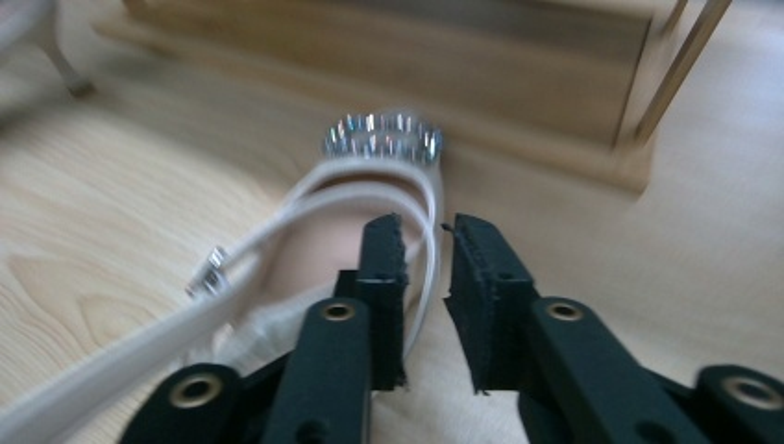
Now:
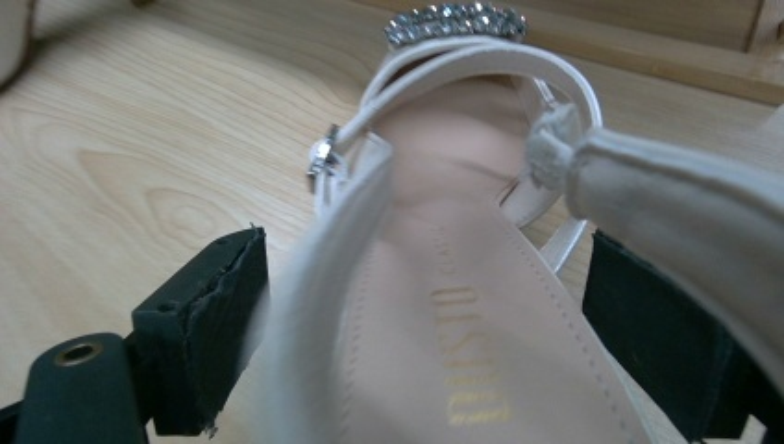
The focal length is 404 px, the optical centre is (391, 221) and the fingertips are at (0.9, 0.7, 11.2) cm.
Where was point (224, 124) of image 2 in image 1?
[158, 225]
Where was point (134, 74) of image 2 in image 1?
[70, 172]
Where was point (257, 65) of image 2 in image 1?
[192, 160]
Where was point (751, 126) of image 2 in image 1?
[616, 218]
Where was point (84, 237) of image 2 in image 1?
[11, 354]
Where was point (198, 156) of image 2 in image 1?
[132, 259]
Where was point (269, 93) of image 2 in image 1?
[202, 190]
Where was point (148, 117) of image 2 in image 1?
[84, 218]
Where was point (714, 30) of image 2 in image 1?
[589, 128]
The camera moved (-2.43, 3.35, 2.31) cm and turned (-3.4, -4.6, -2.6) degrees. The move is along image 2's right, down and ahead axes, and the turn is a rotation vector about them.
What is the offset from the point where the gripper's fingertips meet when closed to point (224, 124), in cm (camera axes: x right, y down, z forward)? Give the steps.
Same point in image 1: (158, 225)
Lens distortion: small
Without the rotation = (158, 225) rotated by (3.4, 4.6, 2.6) degrees = (200, 192)
Disparity in y = 192 - 124 = 68 px
Pixels from centre = 192 - 221 = -29 px
Depth = (focal length * move down - pixels from centre * move ahead) / disparity = (404 * 3.35 - (-29) * 2.31) / 68 = (1353.4 - (-66.99)) / 68 = 1420.39 / 68 = 20.9 cm
Right of the camera = (x - centre x) * depth / focal length = (224 - 391) * 20.9 / 404 = -8.6 cm
Down from the camera = (y - centre y) * depth / focal length = (124 - 221) * 20.9 / 404 = -5.0 cm
From the fingertips = (right, down, depth) - fingertips = (-8.6, -5.0, 20.9) - (0.9, 0.7, 11.2) = (-9.5, -5.7, 9.7) cm
Would closing now pinch that exact spot? no
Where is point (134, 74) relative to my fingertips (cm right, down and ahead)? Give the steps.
Same point in image 1: (70, 172)
Lens distortion: small
Without the rotation = (70, 172) rotated by (3.4, 4.6, 2.6) degrees = (120, 138)
Disparity in y = 138 - 74 = 64 px
Pixels from centre = 138 - 221 = -83 px
Depth = (focal length * move down - pixels from centre * move ahead) / disparity = (404 * 3.35 - (-83) * 2.31) / 64 = (1353.4 - (-191.73)) / 64 = 1545.13 / 64 = 24.1 cm
Right of the camera ~ -15.5 cm
Down from the camera ~ -8.9 cm
From the fingertips = (right, down, depth) - fingertips = (-15.5, -8.9, 24.1) - (0.9, 0.7, 11.2) = (-16.4, -9.6, 12.9) cm
Would closing now pinch that exact spot? no
